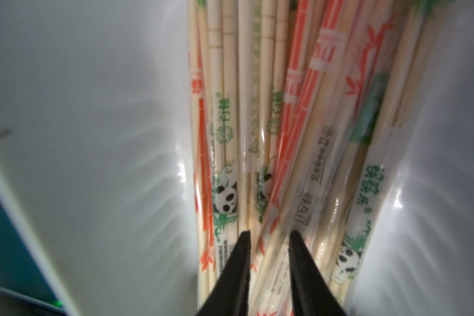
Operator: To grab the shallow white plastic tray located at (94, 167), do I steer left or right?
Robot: left
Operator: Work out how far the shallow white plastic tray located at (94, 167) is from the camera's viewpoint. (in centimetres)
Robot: 7.5 cm
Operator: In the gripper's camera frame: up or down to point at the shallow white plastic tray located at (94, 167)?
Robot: up
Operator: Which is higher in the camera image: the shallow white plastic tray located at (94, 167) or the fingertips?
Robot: the shallow white plastic tray located at (94, 167)
